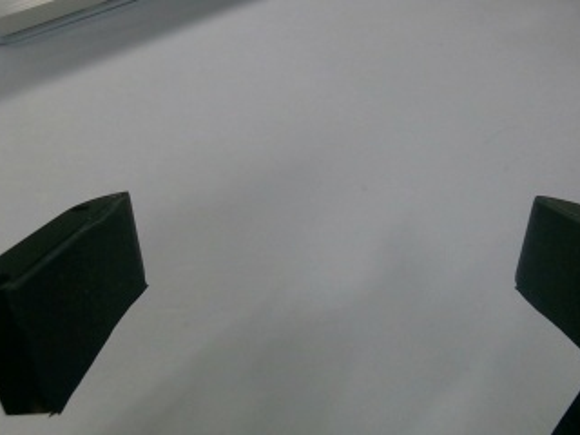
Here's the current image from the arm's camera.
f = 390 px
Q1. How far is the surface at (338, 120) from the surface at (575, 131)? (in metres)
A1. 0.122 m.

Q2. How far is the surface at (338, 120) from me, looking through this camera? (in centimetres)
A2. 19.4 cm.

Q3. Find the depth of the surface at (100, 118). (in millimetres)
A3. 192 mm.

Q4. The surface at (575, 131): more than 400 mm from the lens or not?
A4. Nope.

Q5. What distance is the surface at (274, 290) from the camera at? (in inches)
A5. 5.6 in.

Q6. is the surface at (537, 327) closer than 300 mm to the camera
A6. Yep.

